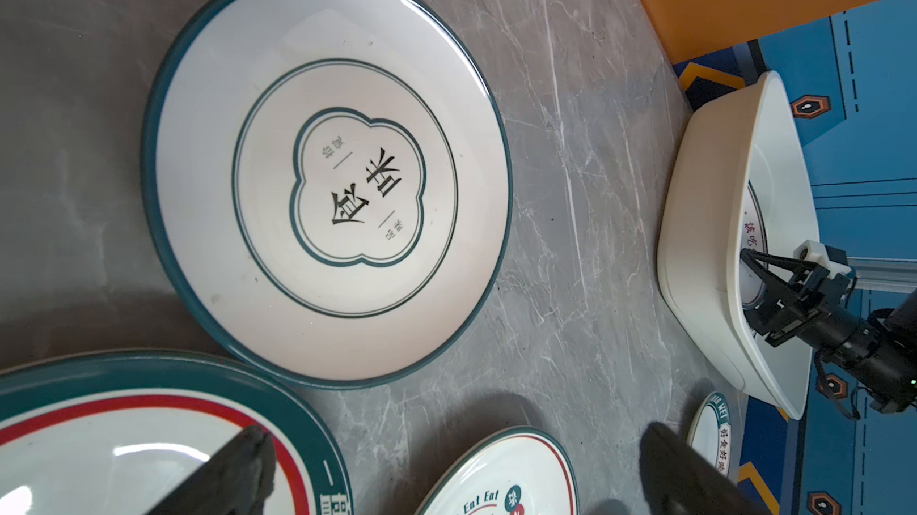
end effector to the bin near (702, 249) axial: 28.7 cm
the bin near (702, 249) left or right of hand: right
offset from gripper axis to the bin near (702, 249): right: 26.6 cm, down: 11.0 cm
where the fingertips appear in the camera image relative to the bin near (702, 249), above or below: below
